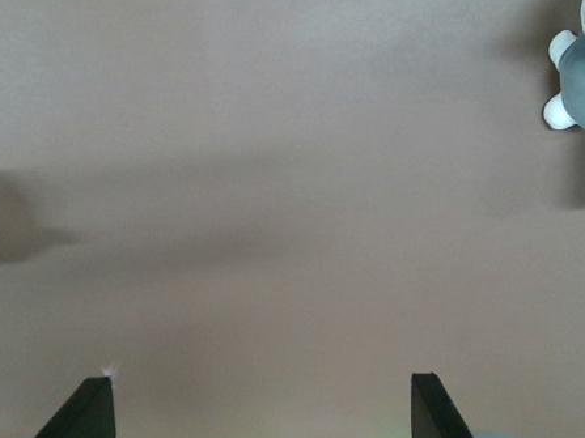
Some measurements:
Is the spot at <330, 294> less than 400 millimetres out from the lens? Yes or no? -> no
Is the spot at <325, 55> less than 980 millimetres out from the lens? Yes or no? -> yes
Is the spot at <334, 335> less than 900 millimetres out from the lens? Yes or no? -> yes
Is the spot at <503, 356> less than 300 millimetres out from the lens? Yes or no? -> no
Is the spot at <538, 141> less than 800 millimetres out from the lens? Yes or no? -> yes
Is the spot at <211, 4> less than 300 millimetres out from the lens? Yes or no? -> no
